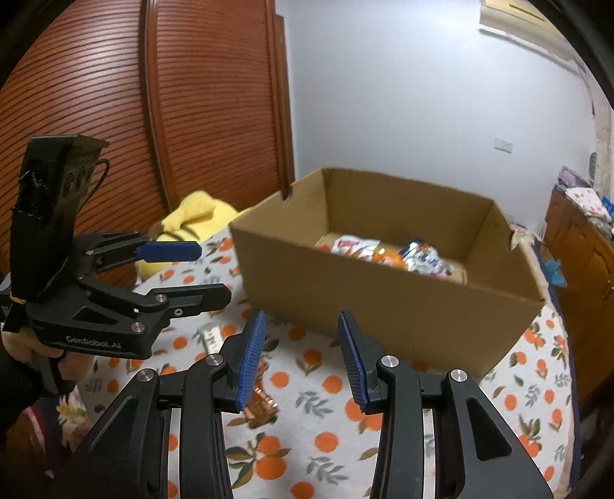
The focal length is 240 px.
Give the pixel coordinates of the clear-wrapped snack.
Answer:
[213, 336]

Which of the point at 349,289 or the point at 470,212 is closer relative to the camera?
the point at 349,289

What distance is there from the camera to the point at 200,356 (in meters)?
0.239

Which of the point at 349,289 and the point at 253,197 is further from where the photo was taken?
the point at 253,197

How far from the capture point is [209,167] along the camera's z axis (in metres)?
0.872

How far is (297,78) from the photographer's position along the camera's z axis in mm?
1759

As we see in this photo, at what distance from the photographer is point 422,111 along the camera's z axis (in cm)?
144.5

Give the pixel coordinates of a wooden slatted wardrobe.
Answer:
(96, 115)

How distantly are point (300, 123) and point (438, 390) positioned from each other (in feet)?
7.715

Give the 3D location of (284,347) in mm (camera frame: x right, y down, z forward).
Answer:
(-17, 104, 250)

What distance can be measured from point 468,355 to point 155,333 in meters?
0.254

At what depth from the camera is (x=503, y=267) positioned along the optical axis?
199 mm

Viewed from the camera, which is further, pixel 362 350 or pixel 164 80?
pixel 164 80

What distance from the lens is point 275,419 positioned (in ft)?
0.589

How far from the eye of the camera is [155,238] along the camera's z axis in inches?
21.90

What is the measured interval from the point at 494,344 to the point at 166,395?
240 mm

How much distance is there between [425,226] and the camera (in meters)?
0.355

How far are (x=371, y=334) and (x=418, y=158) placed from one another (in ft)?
6.359

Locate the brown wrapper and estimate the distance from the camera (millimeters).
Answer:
(263, 409), 176 millimeters

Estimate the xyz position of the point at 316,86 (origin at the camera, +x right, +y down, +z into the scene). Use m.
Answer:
(0.147, -1.508, 1.732)
